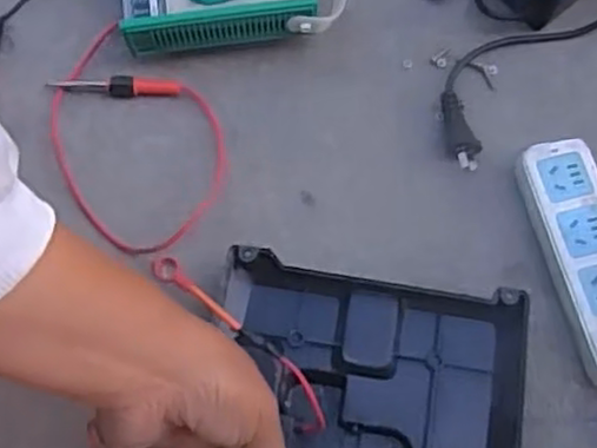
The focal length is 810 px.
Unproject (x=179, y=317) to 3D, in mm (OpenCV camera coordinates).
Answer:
(-56, 44, 395)

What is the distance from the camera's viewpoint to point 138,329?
37.7 cm

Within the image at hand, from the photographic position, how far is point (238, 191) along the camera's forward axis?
0.609 metres

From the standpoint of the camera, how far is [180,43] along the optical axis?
623mm

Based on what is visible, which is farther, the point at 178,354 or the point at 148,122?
the point at 148,122

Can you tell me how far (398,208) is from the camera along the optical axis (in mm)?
603

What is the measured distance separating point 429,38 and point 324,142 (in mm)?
129

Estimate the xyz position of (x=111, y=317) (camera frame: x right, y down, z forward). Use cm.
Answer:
(-8.2, 4.1, 37.0)

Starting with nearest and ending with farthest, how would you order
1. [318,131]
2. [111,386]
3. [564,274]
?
[111,386], [564,274], [318,131]

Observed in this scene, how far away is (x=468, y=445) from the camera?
536mm

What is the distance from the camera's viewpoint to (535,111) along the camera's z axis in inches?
24.47

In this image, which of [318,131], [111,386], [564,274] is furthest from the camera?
[318,131]

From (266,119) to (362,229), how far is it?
113mm

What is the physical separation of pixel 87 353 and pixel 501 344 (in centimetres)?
29.4

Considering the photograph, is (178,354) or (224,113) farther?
(224,113)

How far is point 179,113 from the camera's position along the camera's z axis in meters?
0.631

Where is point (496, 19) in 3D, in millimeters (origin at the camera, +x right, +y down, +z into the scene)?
(163, -168, 651)

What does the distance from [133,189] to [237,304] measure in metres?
0.123

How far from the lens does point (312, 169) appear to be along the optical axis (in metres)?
0.614

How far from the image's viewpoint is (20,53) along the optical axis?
653 mm

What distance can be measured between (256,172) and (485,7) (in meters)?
0.237

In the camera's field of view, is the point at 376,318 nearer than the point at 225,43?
Yes

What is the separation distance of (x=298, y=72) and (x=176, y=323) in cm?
30.2
